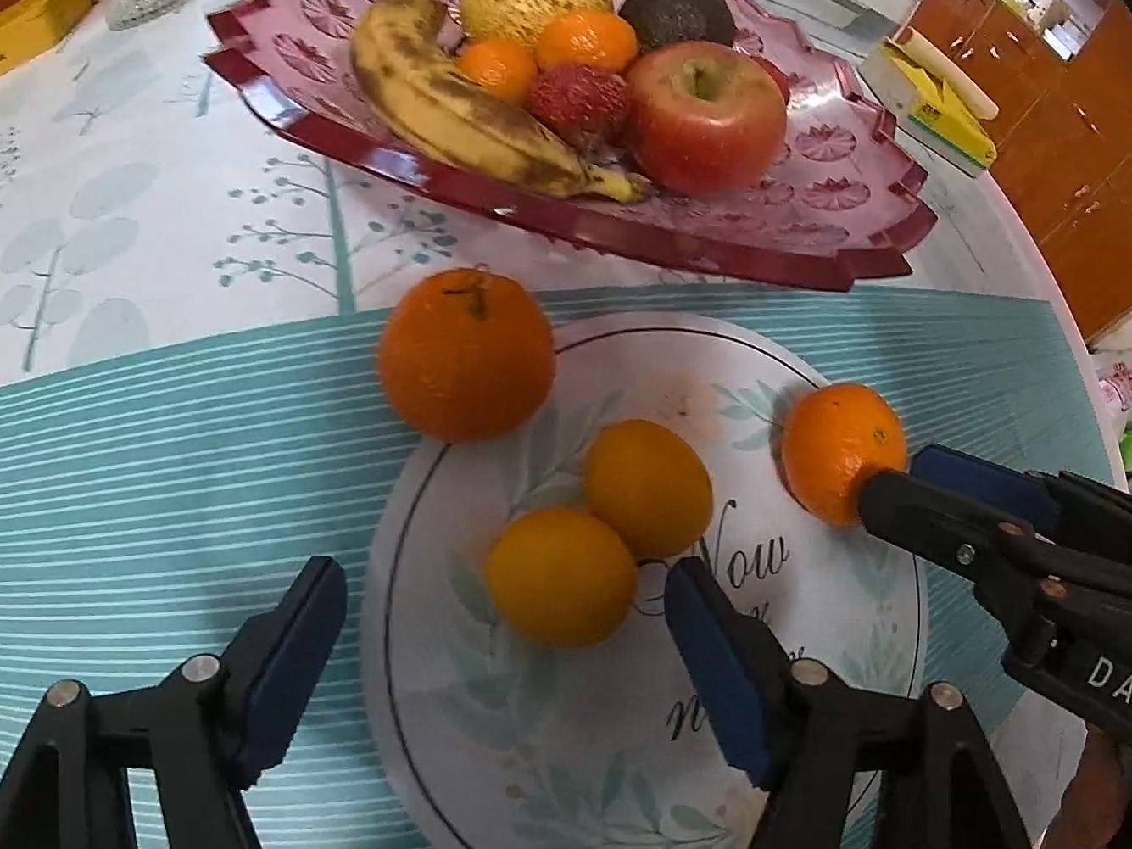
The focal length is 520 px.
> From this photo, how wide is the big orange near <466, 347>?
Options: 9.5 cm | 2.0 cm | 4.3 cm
4.3 cm
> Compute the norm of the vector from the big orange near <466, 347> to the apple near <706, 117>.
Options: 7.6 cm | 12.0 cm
12.0 cm
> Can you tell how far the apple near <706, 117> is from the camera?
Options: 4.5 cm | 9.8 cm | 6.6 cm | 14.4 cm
14.4 cm
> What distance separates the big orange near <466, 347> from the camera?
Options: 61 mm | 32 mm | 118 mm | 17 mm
118 mm
